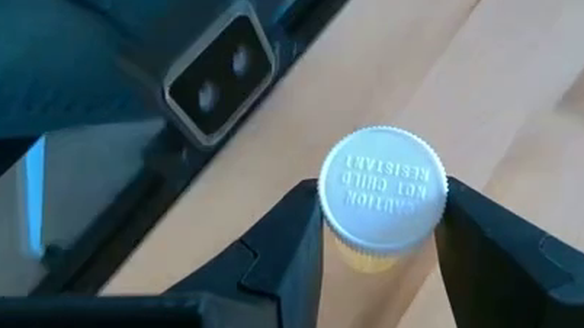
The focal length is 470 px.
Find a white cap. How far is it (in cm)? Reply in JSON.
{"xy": [382, 187], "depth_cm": 9.3}
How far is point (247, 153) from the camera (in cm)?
19.1
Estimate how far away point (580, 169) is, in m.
0.177
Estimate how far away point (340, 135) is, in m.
0.191
